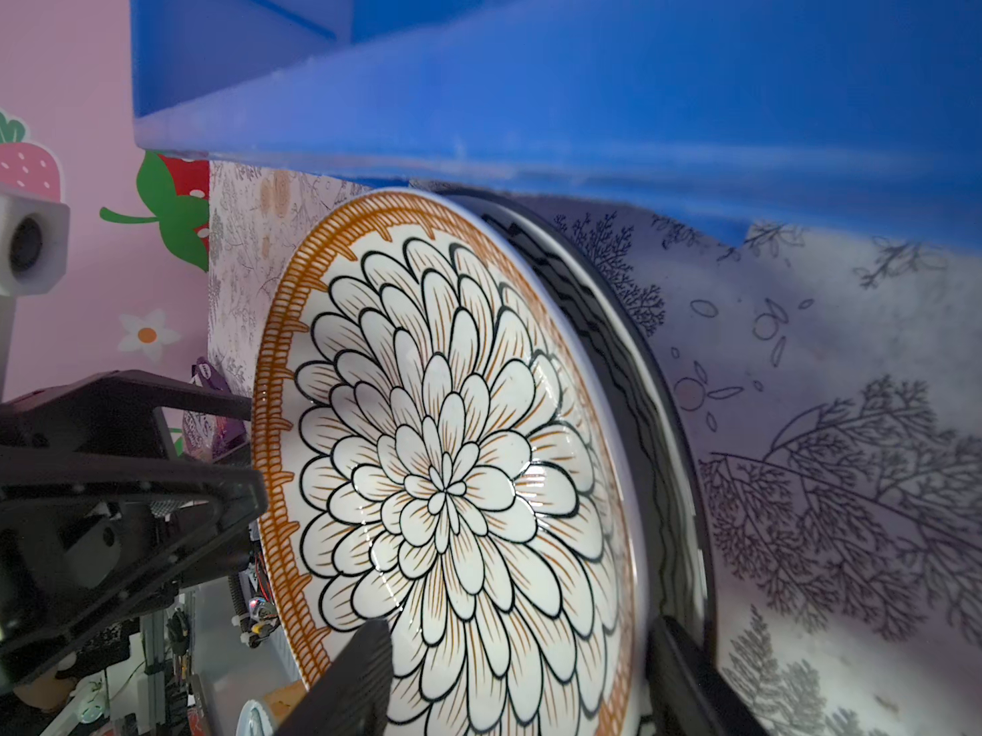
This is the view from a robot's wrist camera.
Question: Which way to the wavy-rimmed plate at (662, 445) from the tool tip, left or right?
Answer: right

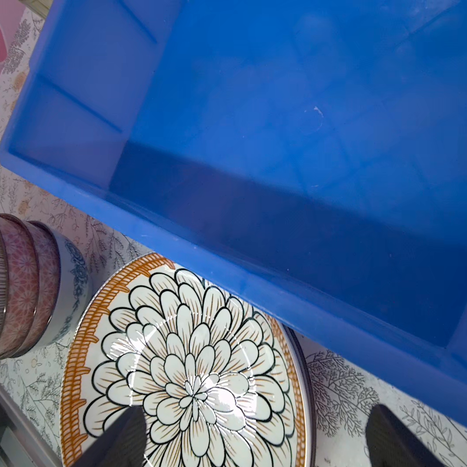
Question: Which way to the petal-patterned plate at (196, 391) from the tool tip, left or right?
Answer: left

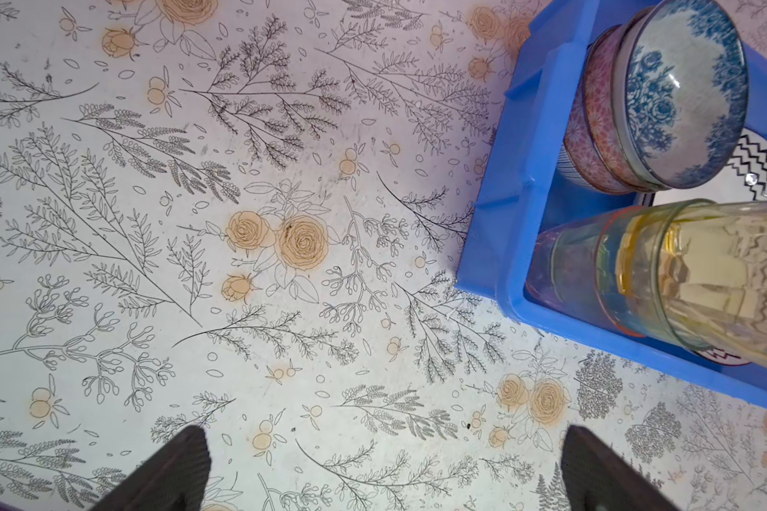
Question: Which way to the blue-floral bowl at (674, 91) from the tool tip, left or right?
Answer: right

